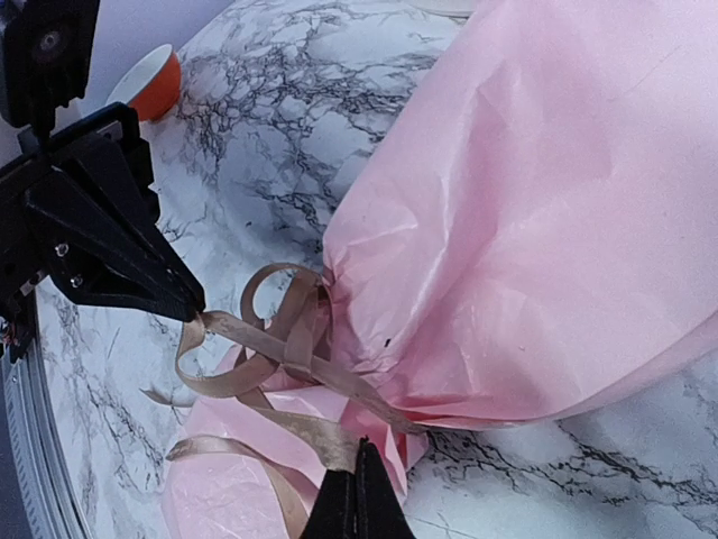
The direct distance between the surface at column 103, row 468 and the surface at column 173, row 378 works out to 10.8 centimeters.
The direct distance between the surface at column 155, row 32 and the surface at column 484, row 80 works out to 64.6 centimeters.
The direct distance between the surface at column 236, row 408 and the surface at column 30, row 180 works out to 12.8 centimeters.
